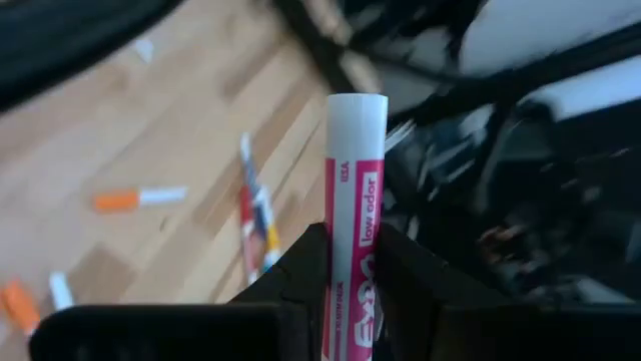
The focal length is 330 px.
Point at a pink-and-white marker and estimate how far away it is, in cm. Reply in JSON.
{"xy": [357, 123], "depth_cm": 8.8}
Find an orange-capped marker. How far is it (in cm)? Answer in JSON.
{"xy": [118, 201], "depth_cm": 30.2}
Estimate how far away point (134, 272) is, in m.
0.302
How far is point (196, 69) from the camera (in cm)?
40.0
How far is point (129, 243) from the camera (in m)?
0.303
